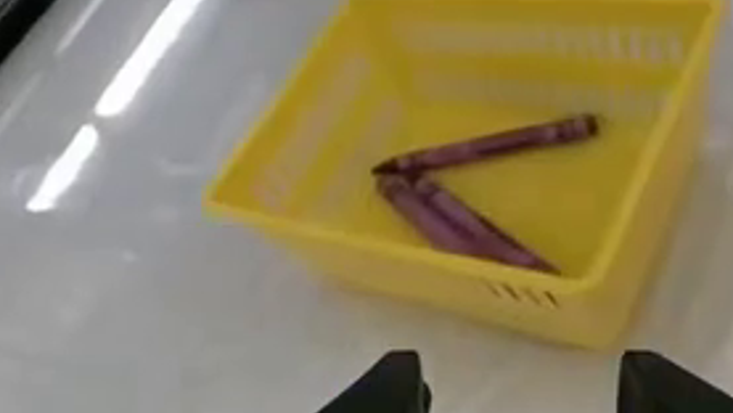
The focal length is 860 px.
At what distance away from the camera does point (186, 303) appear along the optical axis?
14.54 inches

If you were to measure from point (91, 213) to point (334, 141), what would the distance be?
166 mm

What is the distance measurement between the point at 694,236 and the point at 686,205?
1.4 cm

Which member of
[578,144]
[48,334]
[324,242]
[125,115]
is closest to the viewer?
[324,242]

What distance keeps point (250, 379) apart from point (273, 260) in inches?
2.19

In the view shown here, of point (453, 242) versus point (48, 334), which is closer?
point (453, 242)

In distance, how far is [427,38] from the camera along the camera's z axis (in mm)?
329

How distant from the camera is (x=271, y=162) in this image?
322mm

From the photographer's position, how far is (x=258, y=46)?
0.473m

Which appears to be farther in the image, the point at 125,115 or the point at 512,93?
the point at 125,115

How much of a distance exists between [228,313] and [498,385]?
128 millimetres

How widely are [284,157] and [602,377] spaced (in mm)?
142

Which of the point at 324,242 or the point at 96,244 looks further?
the point at 96,244

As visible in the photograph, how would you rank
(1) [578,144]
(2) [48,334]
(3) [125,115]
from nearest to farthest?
1. (1) [578,144]
2. (2) [48,334]
3. (3) [125,115]

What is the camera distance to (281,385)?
31.7 centimetres

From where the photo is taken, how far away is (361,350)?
31.0cm

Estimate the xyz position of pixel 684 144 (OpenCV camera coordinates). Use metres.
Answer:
(0.098, -0.019, 0.258)

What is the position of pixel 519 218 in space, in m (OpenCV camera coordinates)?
(0.056, 0.005, 0.309)

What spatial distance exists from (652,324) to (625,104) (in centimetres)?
8.1

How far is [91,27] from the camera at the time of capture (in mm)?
581

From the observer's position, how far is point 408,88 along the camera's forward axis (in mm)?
353

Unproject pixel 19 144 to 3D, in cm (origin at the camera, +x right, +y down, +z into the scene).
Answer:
(-20.3, -3.6, 52.5)

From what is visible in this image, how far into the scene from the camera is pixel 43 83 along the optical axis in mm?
563
